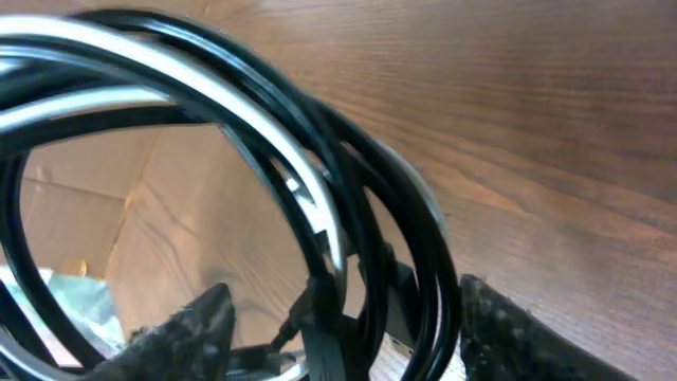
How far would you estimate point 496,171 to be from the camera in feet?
0.81

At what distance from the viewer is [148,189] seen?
77.4cm

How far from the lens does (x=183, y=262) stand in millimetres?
554

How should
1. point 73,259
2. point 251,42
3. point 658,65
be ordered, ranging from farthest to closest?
point 73,259 > point 251,42 > point 658,65

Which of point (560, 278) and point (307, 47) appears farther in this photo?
point (307, 47)

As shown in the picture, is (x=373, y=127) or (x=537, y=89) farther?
(x=373, y=127)

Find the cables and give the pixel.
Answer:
(316, 201)

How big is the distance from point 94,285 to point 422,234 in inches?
40.97

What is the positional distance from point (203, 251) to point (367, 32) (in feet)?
1.25

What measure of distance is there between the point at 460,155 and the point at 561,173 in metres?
0.07

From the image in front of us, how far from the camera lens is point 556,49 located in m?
0.24

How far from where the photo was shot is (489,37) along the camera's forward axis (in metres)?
0.28

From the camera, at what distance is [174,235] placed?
1.993ft

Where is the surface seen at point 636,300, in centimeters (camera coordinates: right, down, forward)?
(15.8, 5.8, 17.9)

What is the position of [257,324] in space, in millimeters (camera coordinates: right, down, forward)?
(-87, 152, 385)

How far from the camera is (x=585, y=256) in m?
0.20

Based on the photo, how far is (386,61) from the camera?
14.03 inches

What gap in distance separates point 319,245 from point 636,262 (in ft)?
0.61
